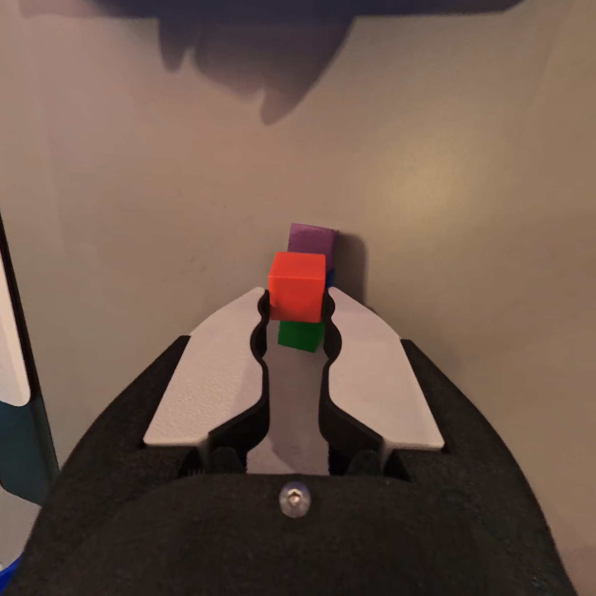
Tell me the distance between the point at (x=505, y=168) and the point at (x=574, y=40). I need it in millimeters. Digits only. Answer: 54
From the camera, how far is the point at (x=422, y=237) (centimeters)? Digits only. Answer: 16.1
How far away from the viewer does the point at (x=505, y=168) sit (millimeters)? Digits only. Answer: 144
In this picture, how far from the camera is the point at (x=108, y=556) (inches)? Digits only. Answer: 1.6
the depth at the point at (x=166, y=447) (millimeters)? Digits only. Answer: 60
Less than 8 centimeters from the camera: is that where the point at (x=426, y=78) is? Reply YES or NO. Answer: NO.
